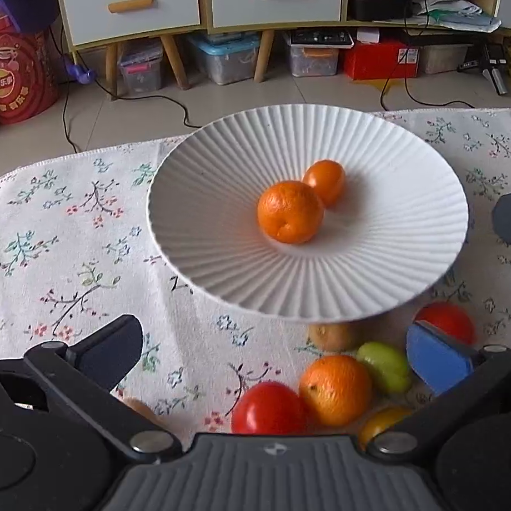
Of the red bucket and the white ribbed plate, the one with the larger depth is the red bucket.
The large orange mandarin located at x=288, y=208 has a depth from the camera of 25.1 cm.
The physical width of the large orange mandarin located at x=288, y=208 comes out to 4.2 cm.
